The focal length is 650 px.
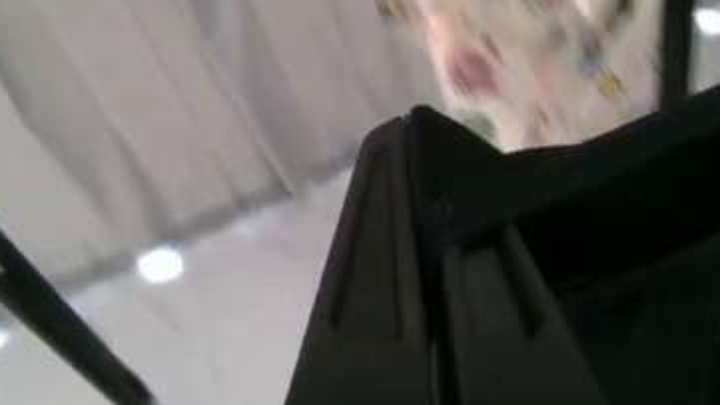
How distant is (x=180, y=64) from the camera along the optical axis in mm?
1406

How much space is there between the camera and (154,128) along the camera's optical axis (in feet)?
4.830

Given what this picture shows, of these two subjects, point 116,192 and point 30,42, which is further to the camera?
point 116,192

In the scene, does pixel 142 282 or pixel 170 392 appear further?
pixel 142 282

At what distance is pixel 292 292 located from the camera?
4.776 ft

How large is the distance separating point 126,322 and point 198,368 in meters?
0.254

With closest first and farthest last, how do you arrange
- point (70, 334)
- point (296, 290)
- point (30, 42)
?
point (70, 334) → point (30, 42) → point (296, 290)

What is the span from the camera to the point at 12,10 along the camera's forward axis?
48.04 inches

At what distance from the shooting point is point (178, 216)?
64.04 inches

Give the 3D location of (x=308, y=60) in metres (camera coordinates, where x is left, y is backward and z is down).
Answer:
(0.122, -1.506, -0.333)

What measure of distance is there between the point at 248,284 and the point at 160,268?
0.847 ft

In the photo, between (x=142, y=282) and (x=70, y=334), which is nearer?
(x=70, y=334)

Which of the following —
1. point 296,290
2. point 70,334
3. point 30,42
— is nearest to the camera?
point 70,334

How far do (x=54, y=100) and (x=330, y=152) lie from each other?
0.654 meters

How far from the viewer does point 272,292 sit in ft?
4.828

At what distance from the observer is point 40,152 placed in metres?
1.380

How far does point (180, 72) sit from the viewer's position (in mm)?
1416

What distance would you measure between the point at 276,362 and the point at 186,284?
0.347 metres

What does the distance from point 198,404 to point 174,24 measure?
2.562 ft

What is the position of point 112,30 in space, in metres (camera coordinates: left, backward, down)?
(0.513, -1.314, -0.355)

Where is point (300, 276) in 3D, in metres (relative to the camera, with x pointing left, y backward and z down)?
(0.136, -1.483, 0.165)

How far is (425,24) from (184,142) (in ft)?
3.251

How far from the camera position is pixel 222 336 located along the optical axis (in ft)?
4.672
